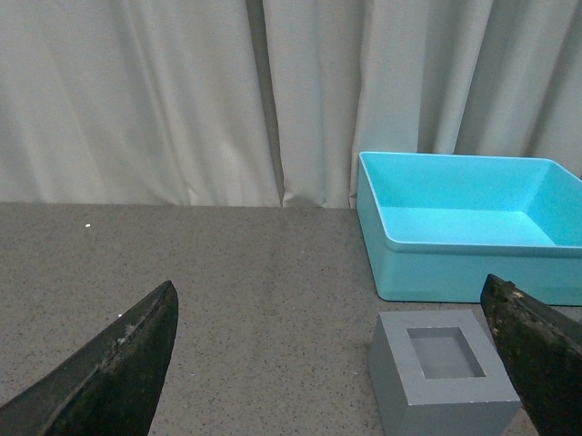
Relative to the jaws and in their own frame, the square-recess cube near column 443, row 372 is 0.121m right, 0.198m down and 0.124m forward.
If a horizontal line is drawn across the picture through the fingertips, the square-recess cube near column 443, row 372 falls below it.
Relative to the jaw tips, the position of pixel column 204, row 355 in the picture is lower.
